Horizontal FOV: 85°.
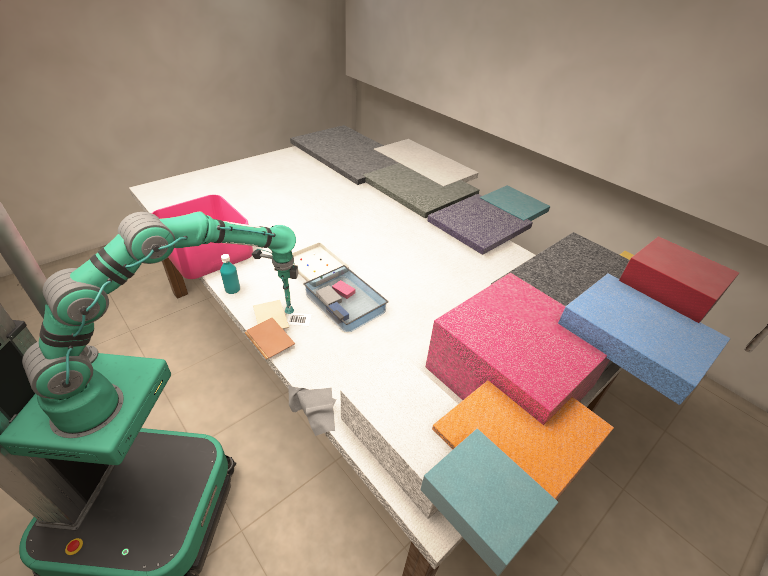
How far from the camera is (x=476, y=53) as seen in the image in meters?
2.42

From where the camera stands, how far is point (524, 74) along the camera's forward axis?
2.25 m

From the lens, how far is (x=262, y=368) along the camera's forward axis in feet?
7.36

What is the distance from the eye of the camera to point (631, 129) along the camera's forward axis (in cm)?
197.0

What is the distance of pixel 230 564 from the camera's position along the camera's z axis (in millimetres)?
1561

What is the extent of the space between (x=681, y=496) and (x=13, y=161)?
12.533 ft

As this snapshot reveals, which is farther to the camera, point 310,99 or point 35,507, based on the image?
point 310,99

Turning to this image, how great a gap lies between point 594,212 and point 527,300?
1474 mm

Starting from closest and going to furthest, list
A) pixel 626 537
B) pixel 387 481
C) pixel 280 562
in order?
pixel 387 481, pixel 280 562, pixel 626 537

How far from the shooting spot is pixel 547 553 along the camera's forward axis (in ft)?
5.41

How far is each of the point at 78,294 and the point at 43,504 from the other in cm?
82.4

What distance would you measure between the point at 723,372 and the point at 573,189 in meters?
1.29

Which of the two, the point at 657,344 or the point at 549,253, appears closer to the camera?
the point at 657,344

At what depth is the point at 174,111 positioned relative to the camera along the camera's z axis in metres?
2.82

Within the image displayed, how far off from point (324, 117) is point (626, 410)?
307.9 cm

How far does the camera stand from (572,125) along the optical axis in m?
2.17

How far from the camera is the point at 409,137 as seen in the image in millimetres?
3415

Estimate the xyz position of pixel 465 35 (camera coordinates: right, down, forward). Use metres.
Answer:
(0.467, -1.447, 2.425)

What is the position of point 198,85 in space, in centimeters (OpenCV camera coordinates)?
(-124.2, -135.6, 283.3)

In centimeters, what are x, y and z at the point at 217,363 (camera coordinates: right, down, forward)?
(-88.6, 40.2, 225.2)

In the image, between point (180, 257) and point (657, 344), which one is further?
point (180, 257)

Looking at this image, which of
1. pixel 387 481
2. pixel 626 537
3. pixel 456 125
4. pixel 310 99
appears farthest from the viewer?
pixel 310 99

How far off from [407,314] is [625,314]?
70.9cm
